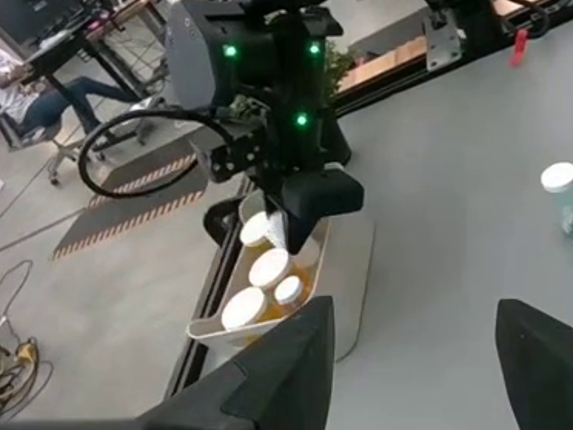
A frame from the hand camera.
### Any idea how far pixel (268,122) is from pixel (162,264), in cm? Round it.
239 cm

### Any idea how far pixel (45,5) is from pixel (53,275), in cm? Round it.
194 cm

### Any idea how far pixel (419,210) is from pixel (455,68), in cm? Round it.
27 cm

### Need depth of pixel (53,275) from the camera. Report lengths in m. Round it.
3.46 m

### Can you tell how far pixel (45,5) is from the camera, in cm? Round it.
392 cm

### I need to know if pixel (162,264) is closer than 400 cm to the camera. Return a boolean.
True

